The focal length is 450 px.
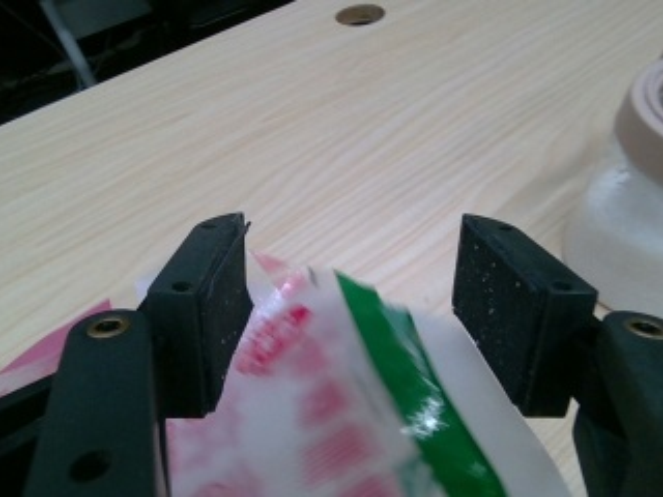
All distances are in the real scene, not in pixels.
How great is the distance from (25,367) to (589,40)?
1.520 ft

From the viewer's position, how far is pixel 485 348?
97 millimetres

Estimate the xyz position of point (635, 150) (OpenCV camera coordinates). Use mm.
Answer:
(112, -36, 167)

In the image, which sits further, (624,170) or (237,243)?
(624,170)

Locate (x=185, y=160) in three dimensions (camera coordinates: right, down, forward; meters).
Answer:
(-0.107, -0.064, 0.325)

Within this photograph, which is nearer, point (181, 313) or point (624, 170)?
point (181, 313)

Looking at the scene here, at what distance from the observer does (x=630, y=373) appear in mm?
61

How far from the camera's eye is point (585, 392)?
7.4 cm

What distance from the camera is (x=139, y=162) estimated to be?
33.0 centimetres

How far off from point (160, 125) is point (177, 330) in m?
0.324

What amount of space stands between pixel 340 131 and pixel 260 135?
6.0 centimetres

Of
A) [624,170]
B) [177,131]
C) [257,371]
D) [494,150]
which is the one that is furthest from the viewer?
[177,131]

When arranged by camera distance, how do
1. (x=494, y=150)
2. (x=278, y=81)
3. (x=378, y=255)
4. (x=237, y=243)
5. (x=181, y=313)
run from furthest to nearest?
(x=278, y=81) → (x=494, y=150) → (x=378, y=255) → (x=237, y=243) → (x=181, y=313)

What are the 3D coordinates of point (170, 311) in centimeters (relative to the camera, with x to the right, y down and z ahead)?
(-2.7, 1.1, 7.5)

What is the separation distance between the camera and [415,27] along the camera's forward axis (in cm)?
42.2

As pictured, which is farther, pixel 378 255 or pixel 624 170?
pixel 378 255

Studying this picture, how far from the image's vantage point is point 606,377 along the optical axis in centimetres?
6.8

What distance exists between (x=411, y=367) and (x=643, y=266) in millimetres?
105

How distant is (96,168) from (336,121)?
0.183 metres

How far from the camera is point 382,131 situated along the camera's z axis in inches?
12.73

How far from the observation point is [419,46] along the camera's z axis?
398mm

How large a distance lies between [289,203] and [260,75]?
0.554ft

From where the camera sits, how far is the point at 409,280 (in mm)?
238
